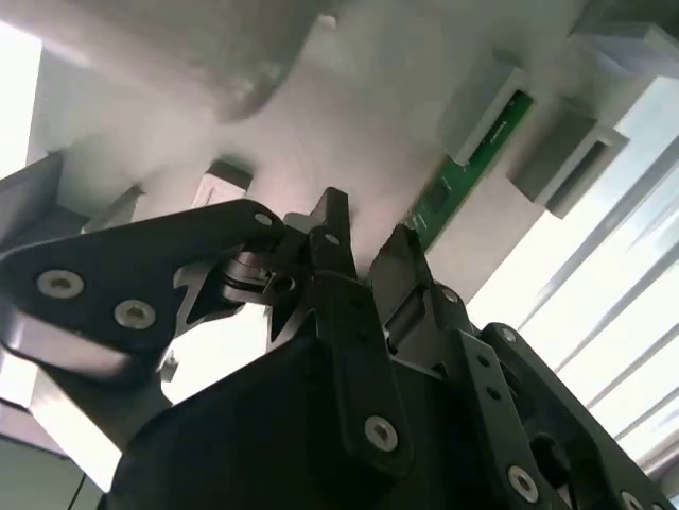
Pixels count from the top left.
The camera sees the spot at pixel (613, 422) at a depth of 27 cm.
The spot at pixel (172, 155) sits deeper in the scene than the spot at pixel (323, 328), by 8 cm.
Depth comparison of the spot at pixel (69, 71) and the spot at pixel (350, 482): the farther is the spot at pixel (69, 71).
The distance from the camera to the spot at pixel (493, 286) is 21 cm.
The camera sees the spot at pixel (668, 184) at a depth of 18 cm.
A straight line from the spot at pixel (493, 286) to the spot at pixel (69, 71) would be 20 cm long.
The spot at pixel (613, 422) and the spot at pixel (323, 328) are 27 cm apart.
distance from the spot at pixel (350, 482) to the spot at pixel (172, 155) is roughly 15 cm
